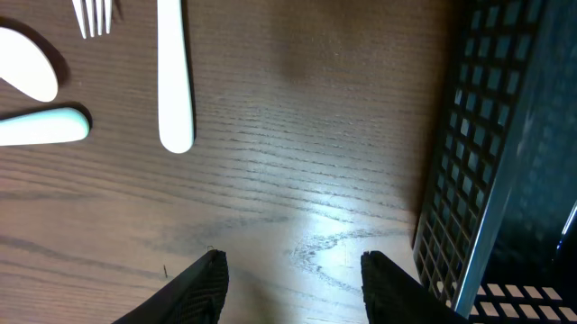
camera range to the spot at (90, 148) = 20.3cm.
the spot at (50, 45) / the spot at (260, 130) distance = 13.8cm.
farther item, the spot at (263, 134) vs the spot at (315, 15) = The spot at (263, 134).
Euclidean the spot at (263, 134)–the spot at (315, 15) = 7.7cm.
